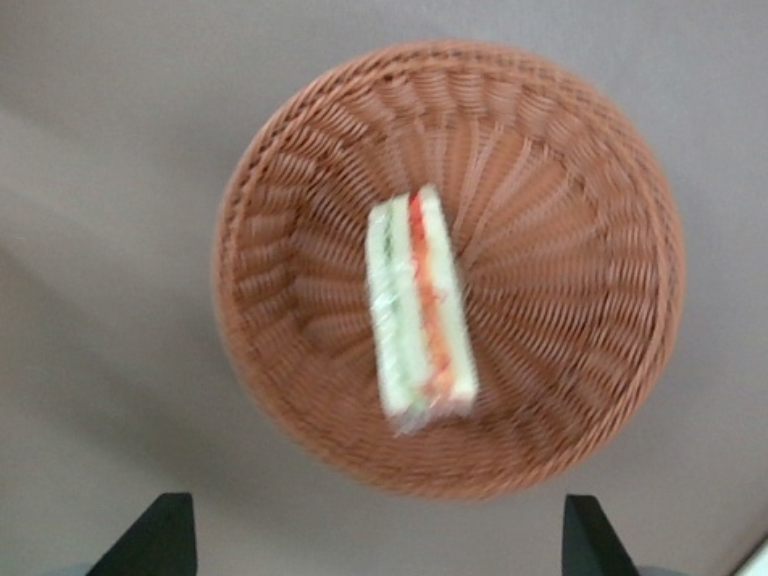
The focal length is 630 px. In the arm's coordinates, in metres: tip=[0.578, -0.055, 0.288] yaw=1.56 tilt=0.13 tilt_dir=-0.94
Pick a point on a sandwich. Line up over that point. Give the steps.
Sandwich: at (418, 318)
Going straight down, the gripper lands at: (441, 316)
Gap right in the picture ≈ -0.012 m
Gap up in the picture ≈ -0.001 m
Picture right, in the arm's axes = (cos(yaw), sin(yaw)) = (cos(1.56), sin(1.56)) = (0.011, 1.000)
Picture up, in the arm's axes = (-sin(yaw), cos(yaw)) = (-1.000, 0.011)
Move = gap right * picture right + gap up * picture up = -0.012 * (0.011, 1.000) + (-0.001) * (-1.000, 0.011) = (0.001, -0.012) m
Goal = tip + move = (0.578, -0.055) + (0.001, -0.012) = (0.579, -0.067) m
Distance to move = sqrt(0.001^2 + (-0.012)^2) = 0.012 m
Lined up before moving (within 0.02 m)? 0.012 < 0.02, so yes
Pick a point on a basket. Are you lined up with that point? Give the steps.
Basket: at (588, 229)
Going straight down, the gripper lands at: (441, 316)
Gap right in the picture ≈ 0.091 m
Gap up in the picture ≈ 0.036 m
Picture right, in the arm's axes = (cos(yaw), sin(yaw)) = (cos(1.56), sin(1.56)) = (0.011, 1.000)
Picture up, in the arm's axes = (-sin(yaw), cos(yaw)) = (-1.000, 0.011)
Move = gap right * picture right + gap up * picture up = 0.091 * (0.011, 1.000) + 0.036 * (-1.000, 0.011) = (-0.035, 0.091) m
Goal = tip + move = (0.578, -0.055) + (-0.035, 0.091) = (0.543, 0.036) m
Distance to move = sqrt((-0.035)^2 + 0.091^2) = 0.097 m
Lined up (within 0.02 m)? 0.097 >= 0.02, so no
